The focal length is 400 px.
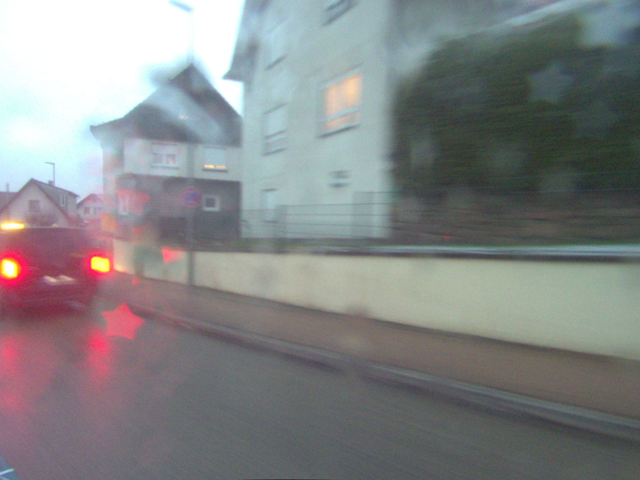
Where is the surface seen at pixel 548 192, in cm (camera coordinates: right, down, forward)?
(390, -79, 719)

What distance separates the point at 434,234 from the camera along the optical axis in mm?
8386

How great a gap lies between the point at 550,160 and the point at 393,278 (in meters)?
3.16

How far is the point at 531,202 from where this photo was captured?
7.31m

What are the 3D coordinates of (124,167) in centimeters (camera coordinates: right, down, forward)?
(-1139, -409, 2244)

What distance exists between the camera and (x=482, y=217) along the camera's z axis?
7.89 metres

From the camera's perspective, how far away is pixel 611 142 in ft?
20.6

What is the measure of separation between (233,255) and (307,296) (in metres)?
2.98

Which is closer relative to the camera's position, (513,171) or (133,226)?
(513,171)

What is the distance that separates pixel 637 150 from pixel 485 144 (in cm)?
212

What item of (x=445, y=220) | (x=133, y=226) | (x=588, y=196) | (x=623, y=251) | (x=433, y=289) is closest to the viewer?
(x=623, y=251)

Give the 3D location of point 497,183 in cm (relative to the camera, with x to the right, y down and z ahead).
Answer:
(319, -100, 750)

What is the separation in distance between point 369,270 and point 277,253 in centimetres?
291

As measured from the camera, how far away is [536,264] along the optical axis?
5.31m

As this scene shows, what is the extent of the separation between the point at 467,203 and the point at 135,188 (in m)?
12.9

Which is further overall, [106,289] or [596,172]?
[106,289]

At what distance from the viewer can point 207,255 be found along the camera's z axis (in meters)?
11.5

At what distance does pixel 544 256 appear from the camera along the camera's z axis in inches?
215

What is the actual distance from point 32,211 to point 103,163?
31617 millimetres

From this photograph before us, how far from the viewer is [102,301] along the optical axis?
7560 millimetres

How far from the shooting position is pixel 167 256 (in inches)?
525

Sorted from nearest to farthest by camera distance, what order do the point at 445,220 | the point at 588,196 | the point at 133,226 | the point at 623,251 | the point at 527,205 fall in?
1. the point at 623,251
2. the point at 588,196
3. the point at 527,205
4. the point at 445,220
5. the point at 133,226

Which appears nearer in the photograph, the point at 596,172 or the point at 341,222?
the point at 596,172
